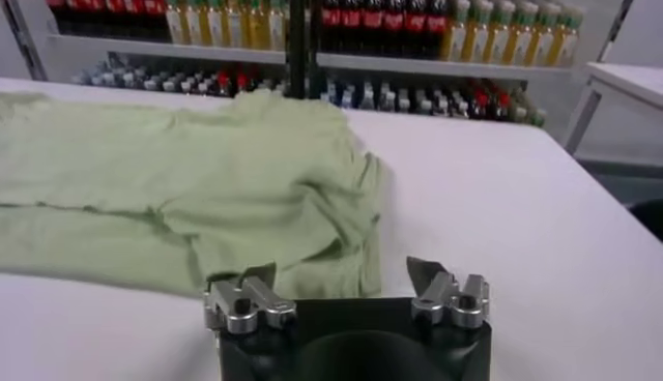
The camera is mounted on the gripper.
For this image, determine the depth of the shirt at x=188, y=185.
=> 35.4 cm.
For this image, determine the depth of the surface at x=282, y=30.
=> 118.7 cm.
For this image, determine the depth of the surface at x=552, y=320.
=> 24.6 cm.
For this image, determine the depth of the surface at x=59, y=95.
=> 55.0 cm.
